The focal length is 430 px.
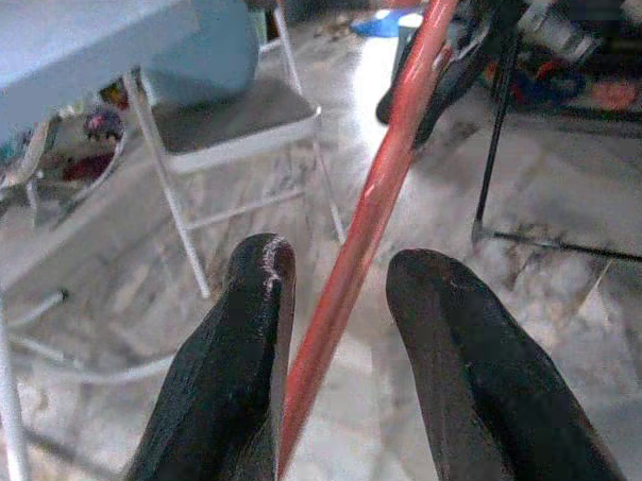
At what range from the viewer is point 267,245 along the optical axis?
94 mm

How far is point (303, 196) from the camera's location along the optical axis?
1449mm

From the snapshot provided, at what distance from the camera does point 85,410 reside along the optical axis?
0.928m

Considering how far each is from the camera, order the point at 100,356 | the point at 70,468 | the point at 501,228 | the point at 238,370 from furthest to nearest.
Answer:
the point at 501,228 > the point at 100,356 > the point at 70,468 > the point at 238,370

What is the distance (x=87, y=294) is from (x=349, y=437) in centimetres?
81.3

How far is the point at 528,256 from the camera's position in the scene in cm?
118.7

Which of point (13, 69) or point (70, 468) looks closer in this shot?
point (13, 69)

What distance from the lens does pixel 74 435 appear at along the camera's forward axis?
889 mm

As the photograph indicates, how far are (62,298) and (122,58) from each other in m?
0.920

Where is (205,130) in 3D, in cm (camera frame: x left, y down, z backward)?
(26.4, -25.3, -98.0)

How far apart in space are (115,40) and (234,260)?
1.549 ft

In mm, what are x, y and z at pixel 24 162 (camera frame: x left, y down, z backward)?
(924, -242, -1327)

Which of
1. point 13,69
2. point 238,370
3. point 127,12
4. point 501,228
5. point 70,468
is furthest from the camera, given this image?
point 501,228

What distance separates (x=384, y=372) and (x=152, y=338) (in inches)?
22.33

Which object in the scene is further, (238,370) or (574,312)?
(574,312)

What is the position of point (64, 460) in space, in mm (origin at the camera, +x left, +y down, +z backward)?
(515, 442, -855)

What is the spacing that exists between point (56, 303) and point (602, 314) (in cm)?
139.2

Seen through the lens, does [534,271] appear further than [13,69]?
Yes

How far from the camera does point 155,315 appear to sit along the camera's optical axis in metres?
1.111

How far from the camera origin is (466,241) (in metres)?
1.248

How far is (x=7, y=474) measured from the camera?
2.785ft

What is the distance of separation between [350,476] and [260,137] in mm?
715

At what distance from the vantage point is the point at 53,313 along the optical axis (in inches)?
44.79
